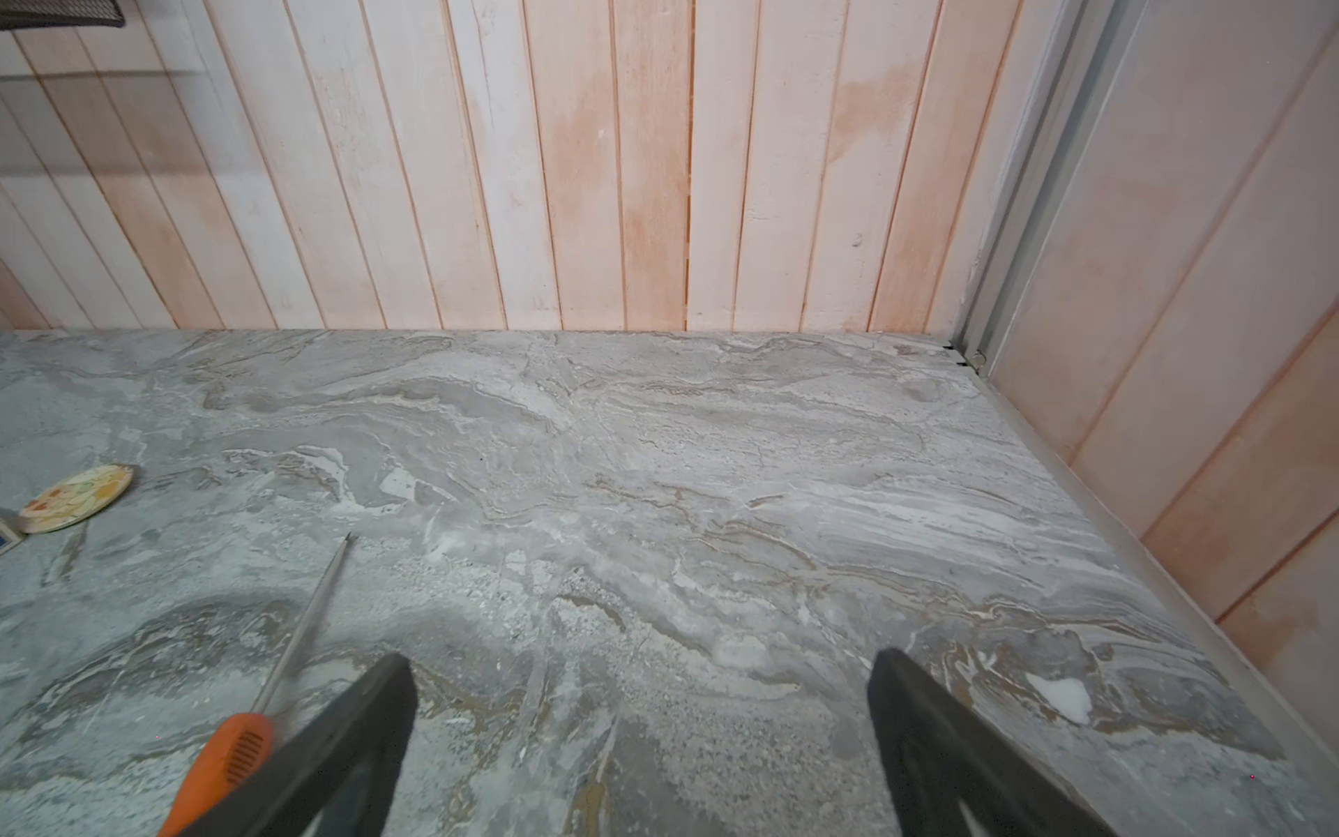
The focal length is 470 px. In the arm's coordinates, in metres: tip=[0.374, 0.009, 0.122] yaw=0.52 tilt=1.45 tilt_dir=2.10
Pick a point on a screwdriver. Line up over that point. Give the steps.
Screwdriver: at (225, 753)
Going straight down, the gripper lands: below the image
Error right in the image ≈ -0.157 m
Error up in the image ≈ 0.029 m
Image right, in the arm's axes = (cos(yaw), sin(yaw)) = (cos(0.52), sin(0.52)) = (0.868, 0.497)
Image up, in the arm's axes = (-sin(yaw), cos(yaw)) = (-0.497, 0.868)
Move = error right · image right + error up · image up = -0.157 · (0.868, 0.497) + 0.029 · (-0.497, 0.868) = (-0.151, -0.053) m
New position = tip + move = (0.374, 0.009) + (-0.151, -0.053) = (0.223, -0.044) m
Distance to move = √((-0.151)² + (-0.053)²) = 0.160 m
Lined up before the move (within 0.02 m)? 0.160 ≥ 0.02, so no
